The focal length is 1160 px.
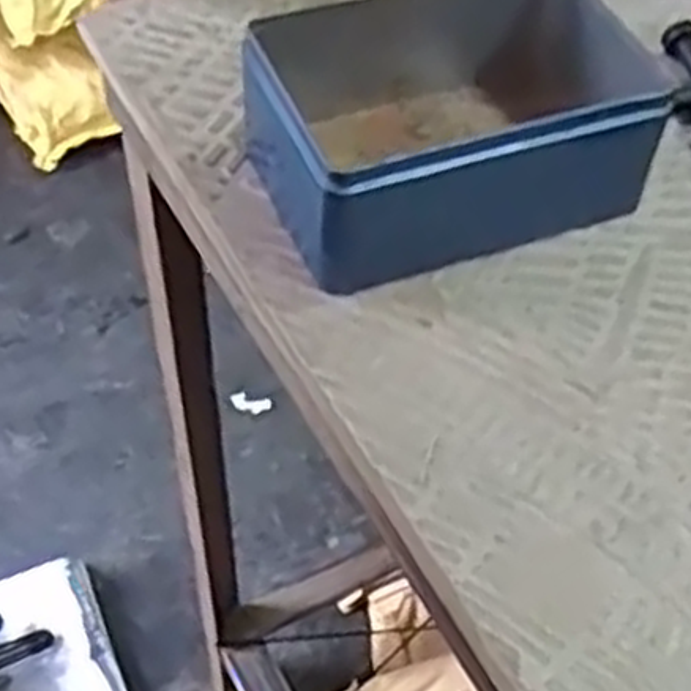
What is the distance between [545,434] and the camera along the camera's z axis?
403 mm

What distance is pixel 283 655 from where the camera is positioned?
1204 millimetres

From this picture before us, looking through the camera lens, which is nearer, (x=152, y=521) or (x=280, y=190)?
(x=280, y=190)

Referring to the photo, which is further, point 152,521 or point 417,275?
point 152,521

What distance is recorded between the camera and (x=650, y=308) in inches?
17.50

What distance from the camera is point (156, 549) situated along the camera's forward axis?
4.250 feet

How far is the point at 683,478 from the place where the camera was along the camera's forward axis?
0.393 metres

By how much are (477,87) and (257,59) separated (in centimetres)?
11.6

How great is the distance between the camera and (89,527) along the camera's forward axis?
131.9cm

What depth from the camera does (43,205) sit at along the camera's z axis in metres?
1.664

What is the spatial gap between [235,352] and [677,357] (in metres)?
1.055

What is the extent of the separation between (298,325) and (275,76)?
0.352ft

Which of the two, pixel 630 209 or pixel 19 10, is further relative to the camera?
pixel 19 10

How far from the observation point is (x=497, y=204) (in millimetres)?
437

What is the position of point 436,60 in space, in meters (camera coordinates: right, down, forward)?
(0.040, -0.124, 0.503)

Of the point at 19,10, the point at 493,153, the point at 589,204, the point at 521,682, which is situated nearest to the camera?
the point at 521,682

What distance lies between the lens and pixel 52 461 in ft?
4.524

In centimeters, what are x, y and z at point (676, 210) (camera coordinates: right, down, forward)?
(14.0, -5.7, 48.2)

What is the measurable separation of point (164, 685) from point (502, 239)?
0.860 meters

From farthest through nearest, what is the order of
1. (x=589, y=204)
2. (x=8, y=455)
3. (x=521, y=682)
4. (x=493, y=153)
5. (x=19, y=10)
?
1. (x=19, y=10)
2. (x=8, y=455)
3. (x=589, y=204)
4. (x=493, y=153)
5. (x=521, y=682)

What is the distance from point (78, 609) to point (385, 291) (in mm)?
877

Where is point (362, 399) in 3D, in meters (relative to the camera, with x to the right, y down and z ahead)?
(0.006, 0.019, 0.408)

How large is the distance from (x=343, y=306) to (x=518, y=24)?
162 millimetres
